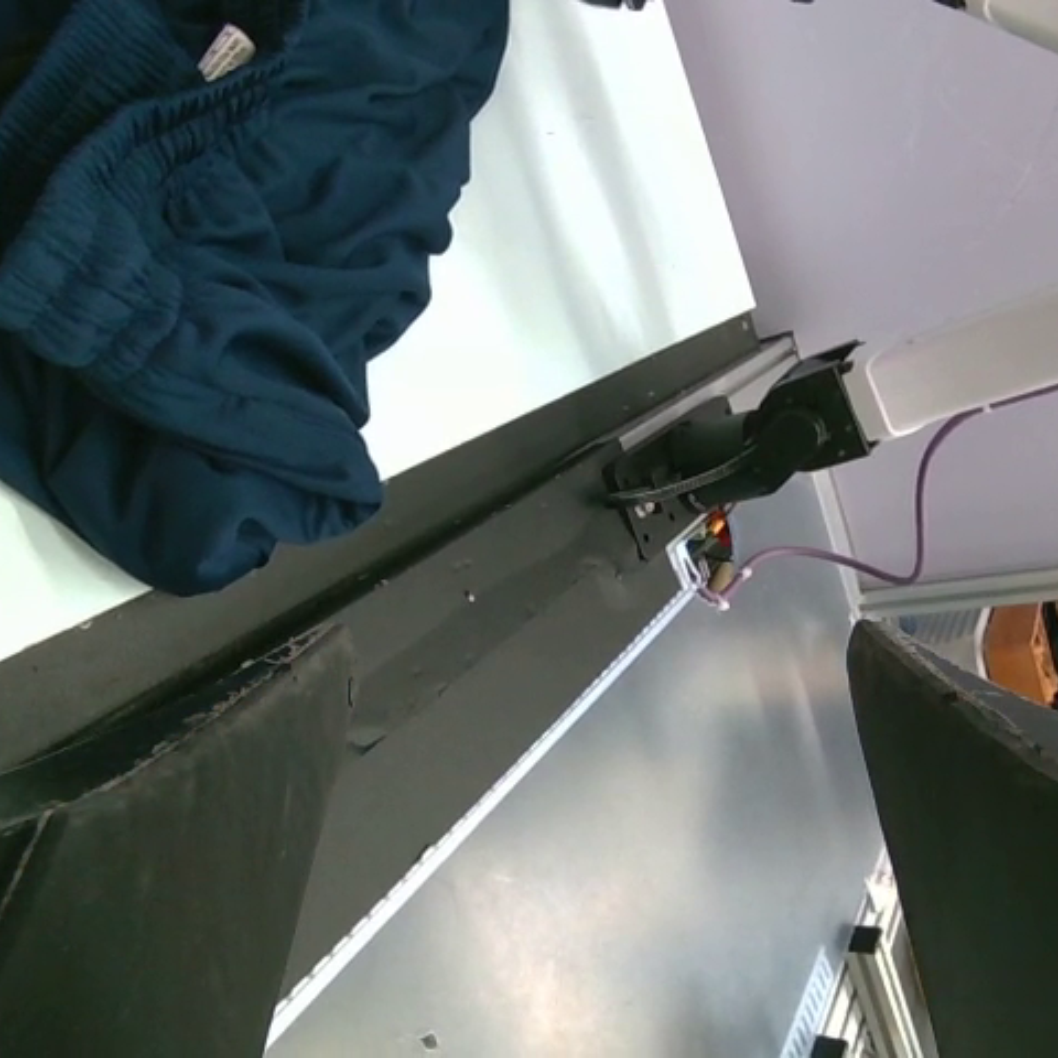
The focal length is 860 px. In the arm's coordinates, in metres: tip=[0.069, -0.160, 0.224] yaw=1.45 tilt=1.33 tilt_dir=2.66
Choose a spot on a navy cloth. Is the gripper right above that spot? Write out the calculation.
Navy cloth: at (157, 265)
Where the gripper would land: (33, 699)
Error right in the picture ≈ -0.017 m (measured parallel to the ground, though from here the point appears right of the landing spot)
Error up in the picture ≈ 0.121 m
Picture right, in the arm's axes = (cos(yaw), sin(yaw)) = (cos(1.45), sin(1.45)) = (0.121, 0.993)
Picture up, in the arm's axes = (-sin(yaw), cos(yaw)) = (-0.993, 0.121)
Move = error right × picture right + error up × picture up = -0.017 × (0.121, 0.993) + 0.121 × (-0.993, 0.121) = (-0.122, -0.002) m
New position = tip + move = (0.069, -0.160) + (-0.122, -0.002) = (-0.053, -0.162) m
Distance to move = √((-0.122)² + (-0.002)²) = 0.122 m
Lined up (within 0.02 m)? 0.122 ≥ 0.02, so no
